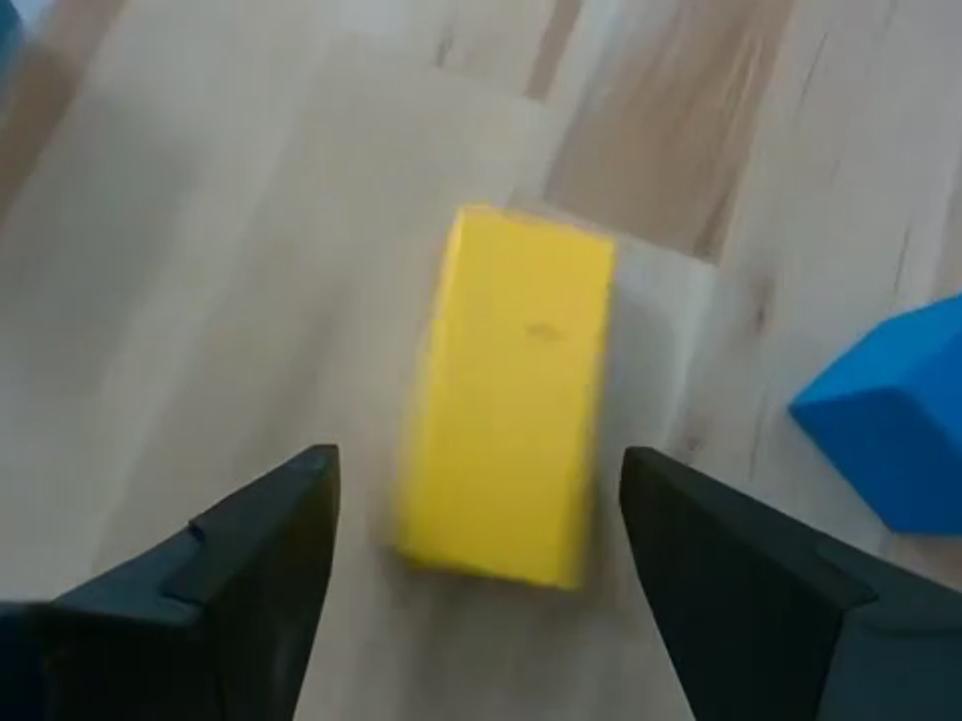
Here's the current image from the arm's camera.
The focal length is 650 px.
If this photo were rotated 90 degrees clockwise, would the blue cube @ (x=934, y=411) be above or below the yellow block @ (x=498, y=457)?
Below.
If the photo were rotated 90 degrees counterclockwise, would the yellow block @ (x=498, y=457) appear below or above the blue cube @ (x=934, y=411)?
Below.
